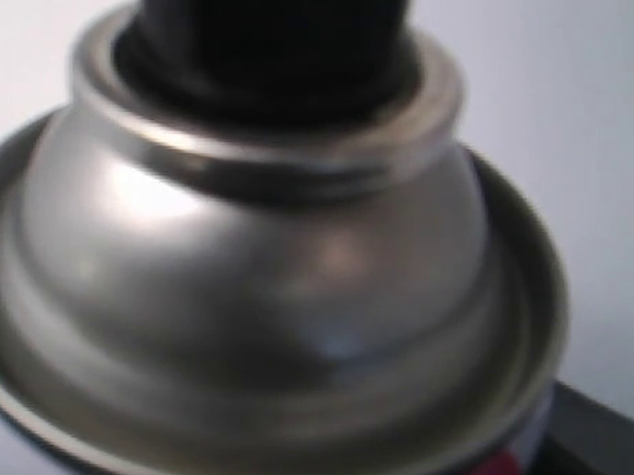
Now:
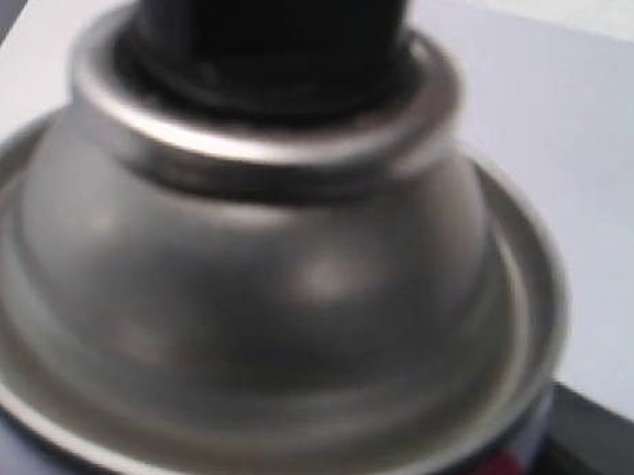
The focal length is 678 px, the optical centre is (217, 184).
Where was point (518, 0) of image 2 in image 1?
out of view
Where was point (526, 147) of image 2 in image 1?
out of view
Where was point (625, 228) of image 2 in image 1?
out of view
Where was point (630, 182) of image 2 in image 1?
out of view
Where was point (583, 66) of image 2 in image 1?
out of view
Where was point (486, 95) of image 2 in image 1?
out of view
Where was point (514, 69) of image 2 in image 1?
out of view
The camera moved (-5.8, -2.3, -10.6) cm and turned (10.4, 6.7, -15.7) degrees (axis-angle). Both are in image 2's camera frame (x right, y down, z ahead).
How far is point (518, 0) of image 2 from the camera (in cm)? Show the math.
Same point in image 1: out of view, so can't triangulate
Depth by eye: about 27.4 cm
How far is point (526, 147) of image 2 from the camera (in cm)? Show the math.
Same point in image 1: out of view, so can't triangulate
Depth by eye: about 25.7 cm
